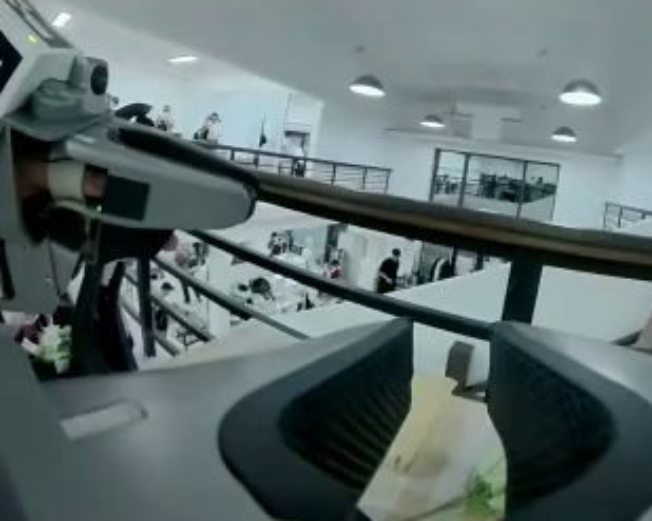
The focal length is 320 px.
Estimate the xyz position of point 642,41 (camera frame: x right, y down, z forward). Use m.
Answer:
(3.573, -2.468, 1.872)

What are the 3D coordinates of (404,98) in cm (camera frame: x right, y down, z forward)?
(142.8, -327.5, 584.4)

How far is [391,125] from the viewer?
6262 millimetres

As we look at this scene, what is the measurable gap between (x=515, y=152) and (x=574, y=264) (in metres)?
6.07

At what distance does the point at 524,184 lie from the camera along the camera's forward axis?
5171 mm

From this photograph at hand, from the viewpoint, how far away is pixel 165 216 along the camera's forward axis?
0.555 ft

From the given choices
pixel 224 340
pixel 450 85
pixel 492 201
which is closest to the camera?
pixel 224 340

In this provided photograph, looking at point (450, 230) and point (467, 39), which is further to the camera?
point (467, 39)

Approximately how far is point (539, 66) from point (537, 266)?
4.69 metres

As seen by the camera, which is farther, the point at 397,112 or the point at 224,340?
the point at 397,112

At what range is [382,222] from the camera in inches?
25.57

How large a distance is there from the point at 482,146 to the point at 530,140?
101.2cm

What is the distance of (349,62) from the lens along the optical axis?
194.89 inches

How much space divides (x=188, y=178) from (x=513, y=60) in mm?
5004

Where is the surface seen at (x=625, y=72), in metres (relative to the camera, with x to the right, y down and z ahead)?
(4.002, -2.463, 2.540)

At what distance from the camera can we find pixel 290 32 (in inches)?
169.06

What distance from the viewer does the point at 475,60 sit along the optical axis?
148.17 inches

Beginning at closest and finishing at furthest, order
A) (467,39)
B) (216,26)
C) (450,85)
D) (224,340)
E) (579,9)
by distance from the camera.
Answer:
(224,340), (579,9), (467,39), (216,26), (450,85)

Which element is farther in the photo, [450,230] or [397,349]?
[450,230]

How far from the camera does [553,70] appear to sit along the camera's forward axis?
3226 millimetres

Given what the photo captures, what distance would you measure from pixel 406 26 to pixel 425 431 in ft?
15.17

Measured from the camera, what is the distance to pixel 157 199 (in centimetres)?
16.4

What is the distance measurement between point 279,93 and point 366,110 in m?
1.79
